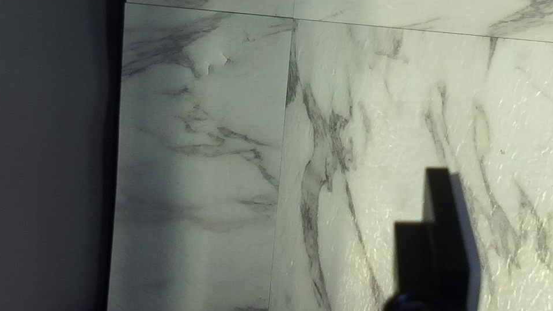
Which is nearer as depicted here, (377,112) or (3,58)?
(3,58)

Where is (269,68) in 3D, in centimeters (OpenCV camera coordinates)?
(-0.5, -7.8, 57.7)

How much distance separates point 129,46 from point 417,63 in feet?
0.87

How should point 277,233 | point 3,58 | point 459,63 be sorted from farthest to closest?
point 277,233, point 459,63, point 3,58

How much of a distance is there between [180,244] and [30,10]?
0.23 meters

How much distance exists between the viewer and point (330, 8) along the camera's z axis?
560 millimetres

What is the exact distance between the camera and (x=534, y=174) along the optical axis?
52.3 cm

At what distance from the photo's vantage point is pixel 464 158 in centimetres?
53.7

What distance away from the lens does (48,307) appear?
1.870ft

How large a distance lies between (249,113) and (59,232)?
194 mm

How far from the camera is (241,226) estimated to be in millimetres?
591

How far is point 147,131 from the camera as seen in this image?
23.91 inches

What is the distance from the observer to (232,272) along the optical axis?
23.43 inches

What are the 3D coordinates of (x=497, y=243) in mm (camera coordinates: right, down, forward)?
(198, 78, 533)

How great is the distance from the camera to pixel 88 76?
58.8 centimetres

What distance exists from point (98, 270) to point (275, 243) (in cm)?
17.5

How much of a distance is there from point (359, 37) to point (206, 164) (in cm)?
18.2

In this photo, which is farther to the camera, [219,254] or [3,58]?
[219,254]

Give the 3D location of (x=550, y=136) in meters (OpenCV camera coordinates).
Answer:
(0.239, -0.017, 0.518)

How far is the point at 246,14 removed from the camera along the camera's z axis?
57.9 cm

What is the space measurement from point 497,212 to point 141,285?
1.128ft

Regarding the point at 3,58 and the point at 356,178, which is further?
the point at 356,178

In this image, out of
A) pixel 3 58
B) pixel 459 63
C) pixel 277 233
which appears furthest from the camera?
pixel 277 233
